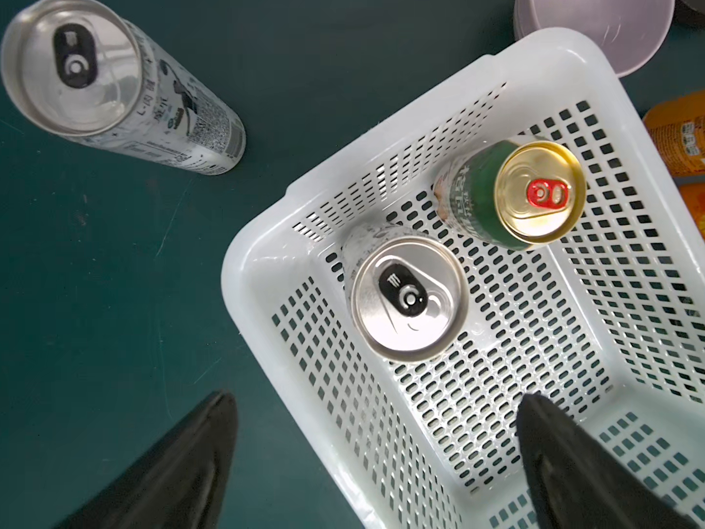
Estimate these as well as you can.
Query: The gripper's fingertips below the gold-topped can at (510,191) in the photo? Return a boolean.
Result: True.
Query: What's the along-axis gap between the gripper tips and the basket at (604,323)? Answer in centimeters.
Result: The axial distance from the jaws to the basket at (604,323) is 16.0cm.
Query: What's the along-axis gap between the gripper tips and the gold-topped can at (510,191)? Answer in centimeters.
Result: The axial distance from the jaws to the gold-topped can at (510,191) is 10.8cm.
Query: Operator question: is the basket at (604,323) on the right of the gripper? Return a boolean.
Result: true
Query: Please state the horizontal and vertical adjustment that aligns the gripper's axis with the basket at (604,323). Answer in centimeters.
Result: In the gripper frame, pointing the fingers straight at the basket at (604,323) calls for a shift of 20.1cm right and 11.4cm down.
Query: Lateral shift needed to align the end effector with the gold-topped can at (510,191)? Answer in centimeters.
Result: For the fingers to line up with the gold-topped can at (510,191), the hand should shift 7.4cm right.
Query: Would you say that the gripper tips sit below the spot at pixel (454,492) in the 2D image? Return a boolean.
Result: False.
